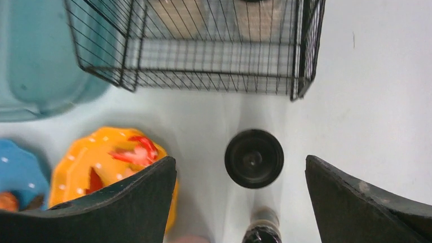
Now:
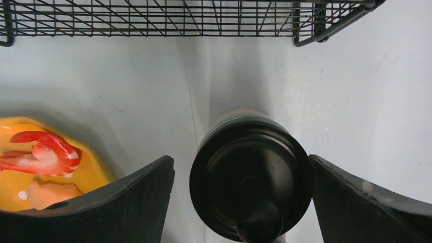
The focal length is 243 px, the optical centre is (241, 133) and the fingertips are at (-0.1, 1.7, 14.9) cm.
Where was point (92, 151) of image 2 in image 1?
[165, 152]
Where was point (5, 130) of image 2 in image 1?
[122, 136]
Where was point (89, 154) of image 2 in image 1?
[163, 153]
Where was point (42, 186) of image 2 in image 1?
[132, 171]
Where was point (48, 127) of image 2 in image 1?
[144, 135]
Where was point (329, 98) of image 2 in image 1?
[312, 133]
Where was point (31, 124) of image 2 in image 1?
[137, 133]
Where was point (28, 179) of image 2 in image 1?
[124, 166]
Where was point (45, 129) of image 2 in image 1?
[143, 136]
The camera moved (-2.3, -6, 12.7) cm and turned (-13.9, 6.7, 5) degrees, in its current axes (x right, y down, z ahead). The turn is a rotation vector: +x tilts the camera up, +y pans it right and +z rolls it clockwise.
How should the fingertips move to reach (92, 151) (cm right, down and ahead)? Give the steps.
Match in image 1: (165, 152)
Lens distortion: small
Corrected for the turn = (165, 152) rotated by (13.9, -6.7, -5) degrees = (131, 100)
Shift in y = 100 - 151 = -51 px
Pixels from centre = 100 - 133 = -33 px
Depth = (focal length * move down - pixels from centre * move ahead) / shift = (243 * (-6) - (-33) * 12.7) / (-51) = (-1458 - (-419.1)) / (-51) = -1038.9 / (-51) = 20.4 cm
Right of the camera = (x - centre x) * depth / focal length = (92 - 241) * 20.4 / 243 = -12.5 cm
Down from the camera = (y - centre y) * depth / focal length = (151 - 133) * 20.4 / 243 = 1.5 cm
From the fingertips = (right, down, depth) - fingertips = (-12.5, 1.5, 20.4) - (-0.1, 1.7, 14.9) = (-12.4, -0.2, 5.5) cm
Between the fingers? no
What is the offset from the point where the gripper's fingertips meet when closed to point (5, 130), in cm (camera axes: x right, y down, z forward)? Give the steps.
Match in image 1: (122, 136)
Lens distortion: small
Corrected for the turn = (122, 136) rotated by (13.9, -6.7, -5) degrees = (79, 87)
Shift in x = 79 - 5 = 74 px
Pixels from centre = 79 - 241 = -162 px
Depth = (focal length * move right - pixels from centre * move ahead) / shift = (243 * (-2.3) - (-162) * 12.7) / 74 = (-558.9 - (-2057.4)) / 74 = 1498.5 / 74 = 20.2 cm
Right of the camera ≈ -19.8 cm
Down from the camera ≈ -0.3 cm
From the fingertips = (right, down, depth) - fingertips = (-19.8, -0.3, 20.2) - (-0.1, 1.7, 14.9) = (-19.7, -2.0, 5.3) cm
Between the fingers? no
